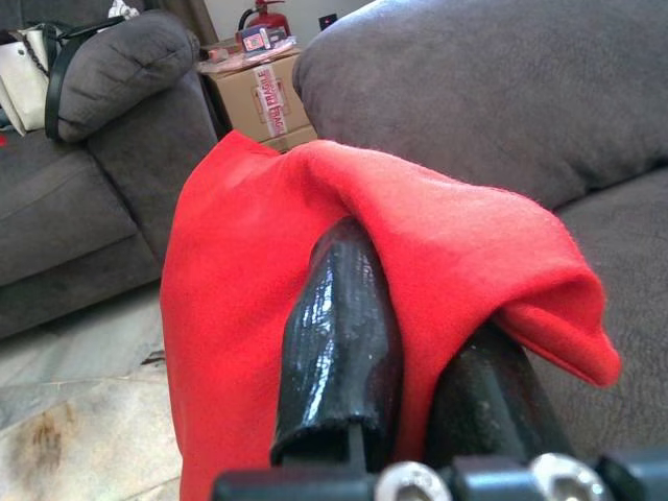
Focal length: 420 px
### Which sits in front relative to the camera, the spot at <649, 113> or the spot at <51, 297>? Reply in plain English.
When the spot at <649, 113> and the spot at <51, 297> are compared by distance to the camera, the closer is the spot at <649, 113>.

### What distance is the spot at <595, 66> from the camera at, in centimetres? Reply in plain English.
The camera sees the spot at <595, 66> at a depth of 29.1 cm.

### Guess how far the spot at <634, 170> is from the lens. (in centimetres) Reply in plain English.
The spot at <634, 170> appears at a camera distance of 30.3 cm.

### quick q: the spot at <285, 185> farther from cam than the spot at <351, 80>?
No

